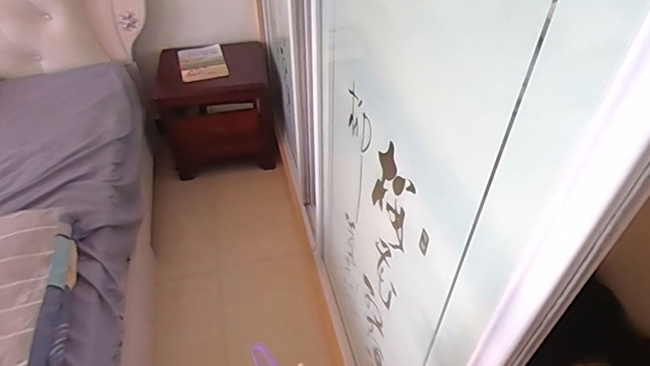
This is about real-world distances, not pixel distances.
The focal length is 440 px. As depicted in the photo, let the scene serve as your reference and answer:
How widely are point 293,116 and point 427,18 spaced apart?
0.662m

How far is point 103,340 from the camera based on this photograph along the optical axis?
3.315ft

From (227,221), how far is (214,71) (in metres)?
0.559

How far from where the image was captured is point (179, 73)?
60.82 inches

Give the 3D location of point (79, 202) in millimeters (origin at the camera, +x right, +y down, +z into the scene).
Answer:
(-662, 52, 1186)

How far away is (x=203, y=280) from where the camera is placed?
1544mm

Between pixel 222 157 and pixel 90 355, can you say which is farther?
pixel 222 157

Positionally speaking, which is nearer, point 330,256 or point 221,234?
point 330,256

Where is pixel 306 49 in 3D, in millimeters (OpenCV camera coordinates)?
(-50, -374, 1229)

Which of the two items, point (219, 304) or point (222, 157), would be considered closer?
point (219, 304)

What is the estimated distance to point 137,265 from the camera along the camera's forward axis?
52.84 inches

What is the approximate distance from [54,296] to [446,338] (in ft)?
2.657

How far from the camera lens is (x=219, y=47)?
5.401 feet

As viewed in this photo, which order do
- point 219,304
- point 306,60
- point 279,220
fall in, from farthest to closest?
point 279,220 > point 219,304 > point 306,60

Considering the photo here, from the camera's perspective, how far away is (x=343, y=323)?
122.5 cm

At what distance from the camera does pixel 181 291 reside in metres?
1.514

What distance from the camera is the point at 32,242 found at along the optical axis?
38.46 inches

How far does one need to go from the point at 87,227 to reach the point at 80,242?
0.047 m

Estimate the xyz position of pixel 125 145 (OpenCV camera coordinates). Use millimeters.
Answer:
(-606, -115, 1337)

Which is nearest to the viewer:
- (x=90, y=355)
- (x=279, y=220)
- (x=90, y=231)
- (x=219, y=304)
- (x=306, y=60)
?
(x=90, y=355)

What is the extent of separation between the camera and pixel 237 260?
62.78 inches

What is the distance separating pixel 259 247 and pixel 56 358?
0.816 metres

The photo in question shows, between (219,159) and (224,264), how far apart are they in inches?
16.86
